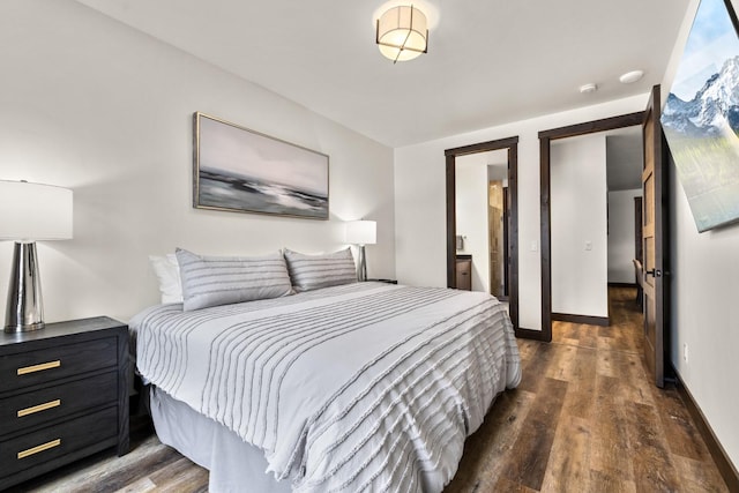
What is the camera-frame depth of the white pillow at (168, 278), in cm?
216.8
